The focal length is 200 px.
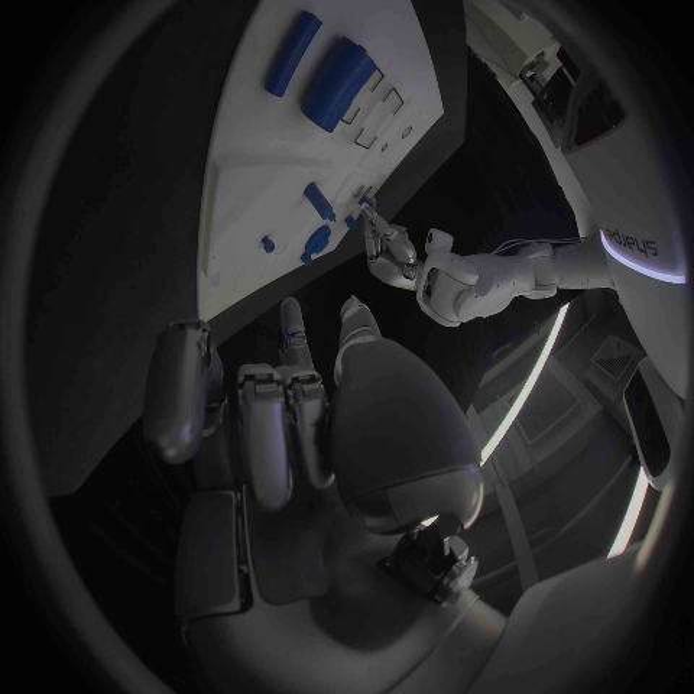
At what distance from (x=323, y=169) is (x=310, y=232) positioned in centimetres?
13.7

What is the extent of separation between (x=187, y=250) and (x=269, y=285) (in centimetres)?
23.8

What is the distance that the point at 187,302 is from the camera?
200mm

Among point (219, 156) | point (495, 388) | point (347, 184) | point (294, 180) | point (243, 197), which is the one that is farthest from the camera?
point (495, 388)

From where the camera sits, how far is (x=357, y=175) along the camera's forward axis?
10.63 inches

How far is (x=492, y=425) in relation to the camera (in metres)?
2.075

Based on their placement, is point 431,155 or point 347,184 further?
point 431,155

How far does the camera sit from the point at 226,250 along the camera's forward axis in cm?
17.1

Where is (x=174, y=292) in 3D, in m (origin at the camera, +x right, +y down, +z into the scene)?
(-0.191, -0.049, 0.168)

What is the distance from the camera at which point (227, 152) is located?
103mm

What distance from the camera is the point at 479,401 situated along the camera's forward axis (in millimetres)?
2350

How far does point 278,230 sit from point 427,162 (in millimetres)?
508

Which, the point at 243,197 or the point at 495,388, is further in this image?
the point at 495,388

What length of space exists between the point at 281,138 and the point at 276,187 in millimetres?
40

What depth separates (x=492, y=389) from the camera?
2.345 metres

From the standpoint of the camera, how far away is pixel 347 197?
31.3 cm

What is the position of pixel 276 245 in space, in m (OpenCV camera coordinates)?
(-0.093, -0.116, 0.251)

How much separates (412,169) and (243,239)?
480mm

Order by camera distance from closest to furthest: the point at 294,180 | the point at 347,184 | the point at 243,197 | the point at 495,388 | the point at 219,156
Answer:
the point at 219,156 → the point at 243,197 → the point at 294,180 → the point at 347,184 → the point at 495,388

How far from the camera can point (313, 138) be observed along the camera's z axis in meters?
0.151

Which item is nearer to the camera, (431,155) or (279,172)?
(279,172)

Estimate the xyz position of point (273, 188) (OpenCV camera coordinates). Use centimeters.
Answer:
(-6.7, -12.4, 15.8)

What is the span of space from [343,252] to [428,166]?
0.374 metres
